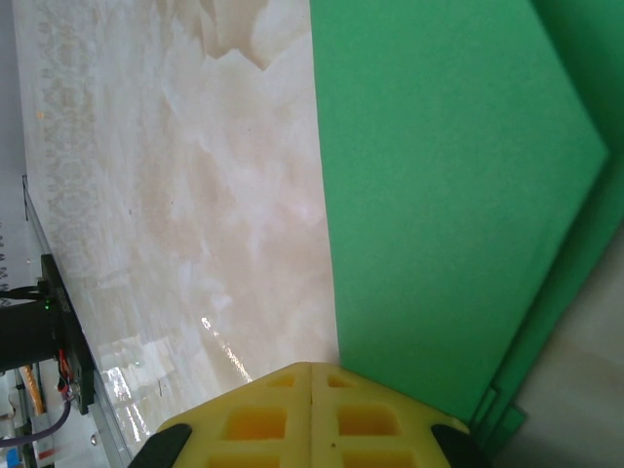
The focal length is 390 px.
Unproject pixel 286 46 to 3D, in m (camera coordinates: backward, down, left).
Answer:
(-0.093, -0.047, 0.006)

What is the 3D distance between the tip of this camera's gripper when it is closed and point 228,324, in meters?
0.05

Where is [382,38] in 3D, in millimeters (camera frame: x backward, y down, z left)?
(-71, -37, -13)

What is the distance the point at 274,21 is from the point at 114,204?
0.537 ft

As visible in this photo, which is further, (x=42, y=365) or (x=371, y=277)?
(x=42, y=365)

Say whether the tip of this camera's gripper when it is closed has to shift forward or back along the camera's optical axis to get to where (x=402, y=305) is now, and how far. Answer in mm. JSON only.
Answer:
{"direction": "back", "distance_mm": 18}

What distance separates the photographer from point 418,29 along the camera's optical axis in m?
0.07

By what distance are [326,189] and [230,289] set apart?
0.188ft

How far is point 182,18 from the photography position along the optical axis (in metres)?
0.13

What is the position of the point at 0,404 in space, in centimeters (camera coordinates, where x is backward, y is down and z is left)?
(-104.9, 45.9, 86.1)

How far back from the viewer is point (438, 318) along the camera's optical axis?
7.0cm

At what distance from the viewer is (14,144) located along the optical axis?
538 mm

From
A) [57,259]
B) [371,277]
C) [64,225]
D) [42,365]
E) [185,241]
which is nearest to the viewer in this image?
[371,277]

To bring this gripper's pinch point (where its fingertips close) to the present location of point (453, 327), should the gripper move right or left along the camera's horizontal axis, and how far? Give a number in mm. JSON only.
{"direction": "right", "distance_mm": 24}

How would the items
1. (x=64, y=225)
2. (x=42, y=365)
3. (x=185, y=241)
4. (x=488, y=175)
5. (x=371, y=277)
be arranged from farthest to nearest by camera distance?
(x=42, y=365) > (x=64, y=225) > (x=185, y=241) > (x=371, y=277) > (x=488, y=175)

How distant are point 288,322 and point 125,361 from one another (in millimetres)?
182

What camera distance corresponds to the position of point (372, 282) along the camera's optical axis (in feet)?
0.26

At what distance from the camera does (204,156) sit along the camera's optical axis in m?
0.13

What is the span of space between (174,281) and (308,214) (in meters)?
0.09

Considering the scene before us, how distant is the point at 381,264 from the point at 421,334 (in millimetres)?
16

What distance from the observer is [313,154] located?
9.0 centimetres

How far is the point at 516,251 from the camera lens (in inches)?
2.29

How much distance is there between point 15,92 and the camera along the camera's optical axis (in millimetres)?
503

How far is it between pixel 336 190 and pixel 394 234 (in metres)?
0.02

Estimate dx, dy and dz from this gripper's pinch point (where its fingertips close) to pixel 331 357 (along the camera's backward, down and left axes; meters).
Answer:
(0.000, -0.006, -0.004)

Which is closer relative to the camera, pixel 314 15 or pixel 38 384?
pixel 314 15

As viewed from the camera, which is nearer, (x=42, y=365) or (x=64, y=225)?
(x=64, y=225)
